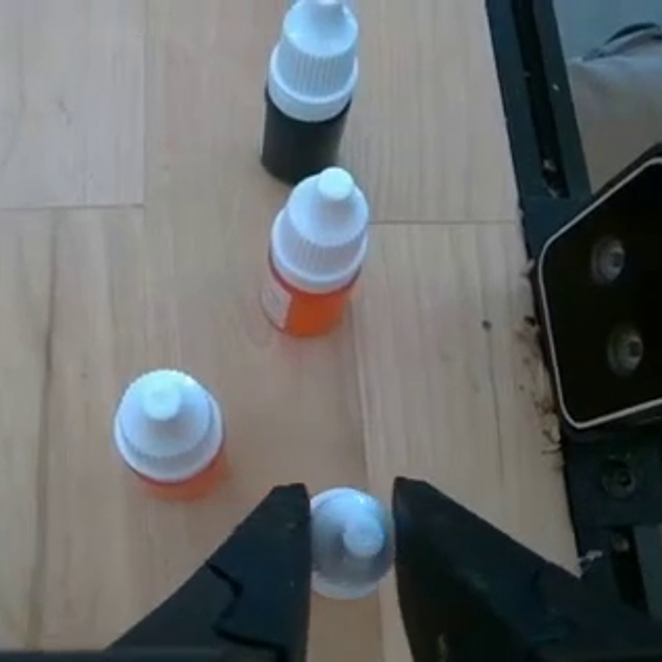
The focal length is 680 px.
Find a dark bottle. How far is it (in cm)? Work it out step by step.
Pixel: (311, 65)
Edge pixels: (268, 85), (350, 97)
Apparent size = √((350 - 268)² + (97 - 85)²) = 83 px
Real size ≈ 1.7 cm
Depth = focal length × real size / apparent size = 680 × 1.7 / 83 = 13.9 cm
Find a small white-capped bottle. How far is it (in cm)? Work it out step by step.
Pixel: (348, 517)
Edge pixels: (351, 490), (351, 598)
Apparent size = 598 - 490 = 108 px
Real size ≈ 1.6 cm
Depth = focal length × real size / apparent size = 680 × 1.6 / 108 = 10.1 cm
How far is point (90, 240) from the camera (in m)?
0.155
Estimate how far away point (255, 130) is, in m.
0.168
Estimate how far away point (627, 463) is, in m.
0.148
